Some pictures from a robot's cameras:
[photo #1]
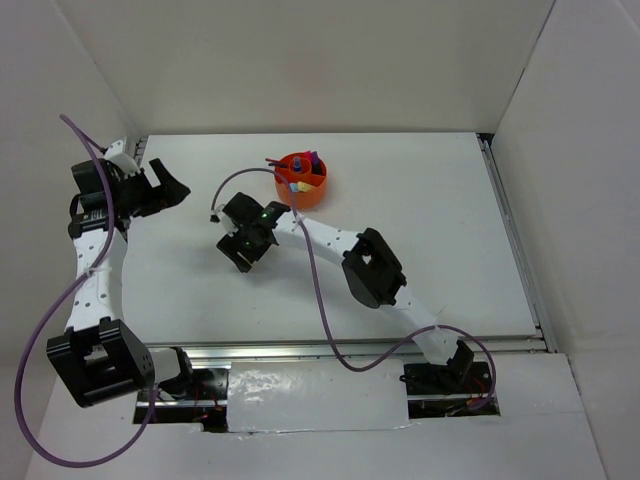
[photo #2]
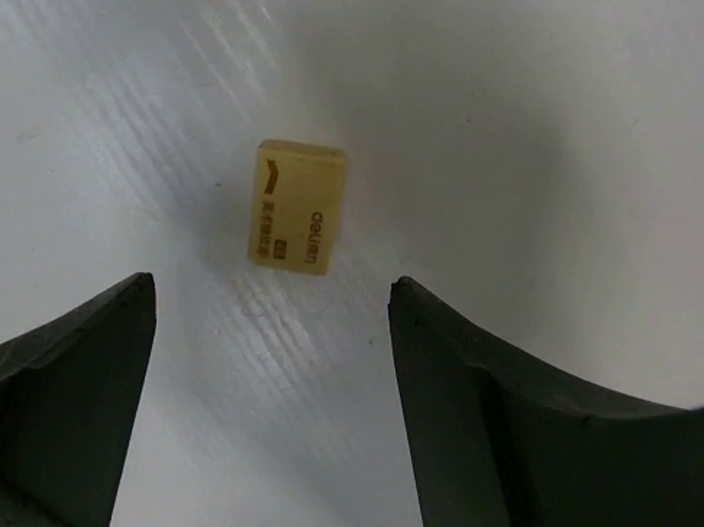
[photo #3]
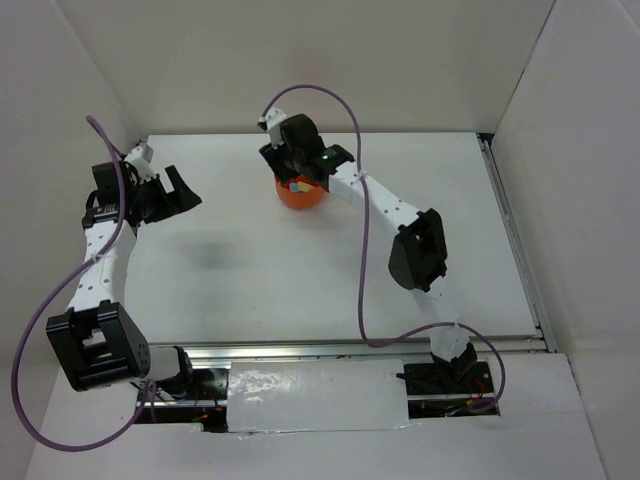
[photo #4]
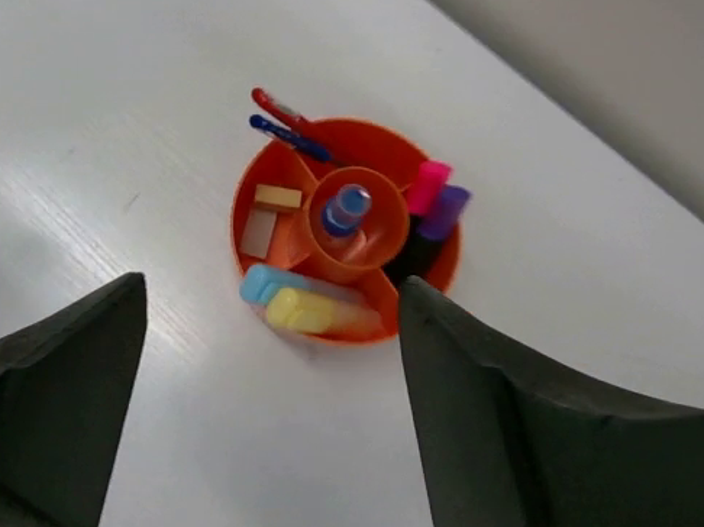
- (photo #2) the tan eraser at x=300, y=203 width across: 0.022m
